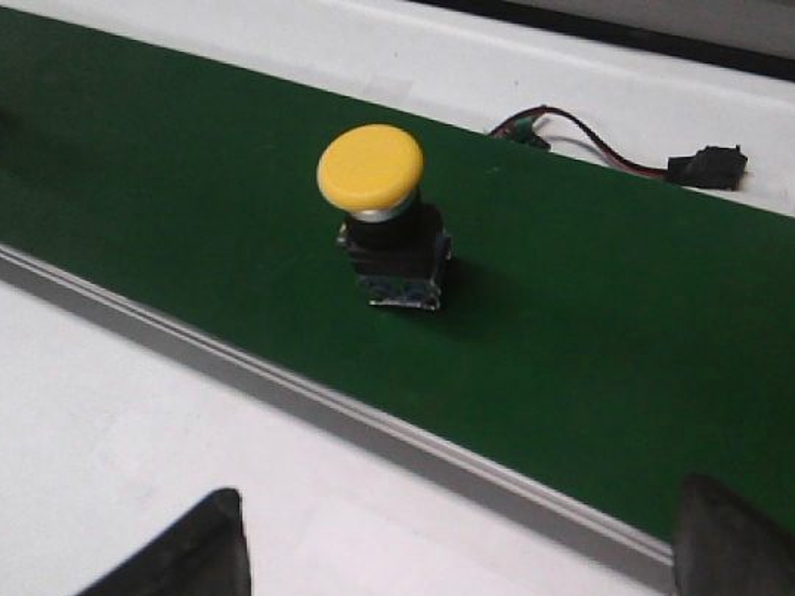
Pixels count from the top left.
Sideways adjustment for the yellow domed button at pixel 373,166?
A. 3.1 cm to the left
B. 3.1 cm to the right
A
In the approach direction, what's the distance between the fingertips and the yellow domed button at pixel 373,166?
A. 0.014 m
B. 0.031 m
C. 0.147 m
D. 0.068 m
C
